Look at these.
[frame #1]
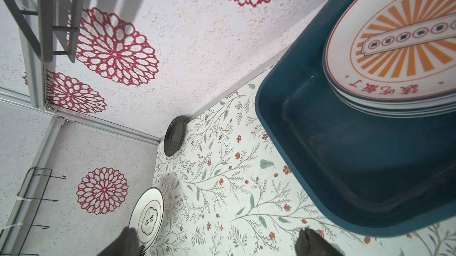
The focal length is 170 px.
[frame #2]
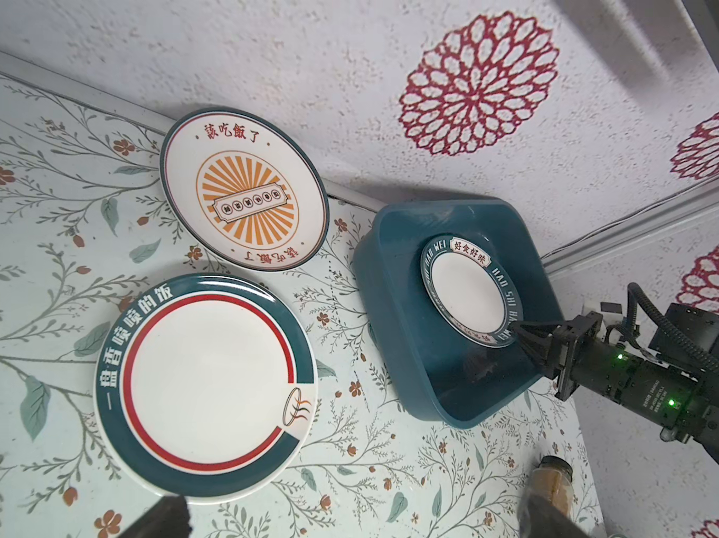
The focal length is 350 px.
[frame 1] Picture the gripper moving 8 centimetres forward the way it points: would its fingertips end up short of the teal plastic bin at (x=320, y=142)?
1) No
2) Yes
2) Yes
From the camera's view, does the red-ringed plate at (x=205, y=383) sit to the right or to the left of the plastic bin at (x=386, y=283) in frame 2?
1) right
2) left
2) left
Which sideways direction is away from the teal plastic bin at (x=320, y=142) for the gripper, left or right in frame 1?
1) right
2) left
2) left
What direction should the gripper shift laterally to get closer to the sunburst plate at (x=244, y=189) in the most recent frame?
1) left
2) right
1) left
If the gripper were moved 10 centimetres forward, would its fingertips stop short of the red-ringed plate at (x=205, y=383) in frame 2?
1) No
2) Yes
2) Yes
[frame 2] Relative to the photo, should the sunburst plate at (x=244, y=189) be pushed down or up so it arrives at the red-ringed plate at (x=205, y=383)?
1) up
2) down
2) down
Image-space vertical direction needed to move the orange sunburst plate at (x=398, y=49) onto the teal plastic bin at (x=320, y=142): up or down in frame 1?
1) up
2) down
2) down
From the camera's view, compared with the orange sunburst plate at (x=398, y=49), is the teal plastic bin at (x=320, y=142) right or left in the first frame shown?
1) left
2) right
1) left
